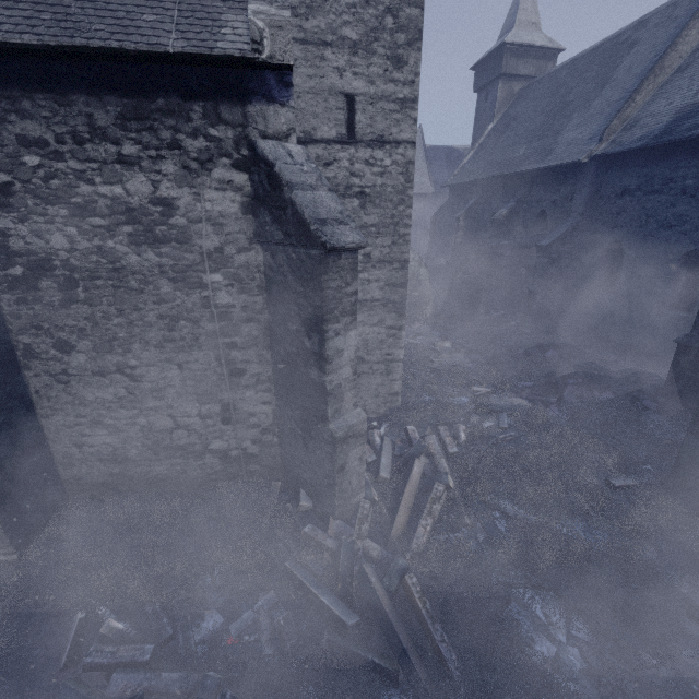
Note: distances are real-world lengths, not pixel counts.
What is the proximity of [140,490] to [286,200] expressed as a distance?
579cm

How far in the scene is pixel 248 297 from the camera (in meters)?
5.50

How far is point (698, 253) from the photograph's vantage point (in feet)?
35.2

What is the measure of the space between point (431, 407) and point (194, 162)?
7.63 m

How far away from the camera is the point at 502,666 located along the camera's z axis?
13.0ft

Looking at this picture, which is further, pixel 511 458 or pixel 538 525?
pixel 511 458

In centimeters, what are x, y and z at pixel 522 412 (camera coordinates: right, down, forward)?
(457, 166, 923)

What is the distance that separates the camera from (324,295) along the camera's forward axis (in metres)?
4.36

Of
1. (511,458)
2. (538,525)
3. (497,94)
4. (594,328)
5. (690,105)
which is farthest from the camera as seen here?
(497,94)

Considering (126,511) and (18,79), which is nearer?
(18,79)

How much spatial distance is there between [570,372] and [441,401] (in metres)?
4.35

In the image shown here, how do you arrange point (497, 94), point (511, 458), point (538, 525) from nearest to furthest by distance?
1. point (538, 525)
2. point (511, 458)
3. point (497, 94)

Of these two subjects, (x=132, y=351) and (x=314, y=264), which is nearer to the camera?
(x=314, y=264)

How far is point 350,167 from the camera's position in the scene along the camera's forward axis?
23.7 ft

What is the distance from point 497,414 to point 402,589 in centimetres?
568

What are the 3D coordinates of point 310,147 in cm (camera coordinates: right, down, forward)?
(-78, -403, 699)

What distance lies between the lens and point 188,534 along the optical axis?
19.8ft

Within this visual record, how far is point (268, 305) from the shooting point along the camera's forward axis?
218 inches

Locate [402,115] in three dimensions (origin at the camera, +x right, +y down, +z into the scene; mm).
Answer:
(1066, -4713, 7031)

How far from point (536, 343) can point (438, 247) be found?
1627 centimetres

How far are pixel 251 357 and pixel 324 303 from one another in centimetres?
210

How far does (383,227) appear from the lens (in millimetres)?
7766

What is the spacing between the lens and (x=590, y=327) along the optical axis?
14.6 m
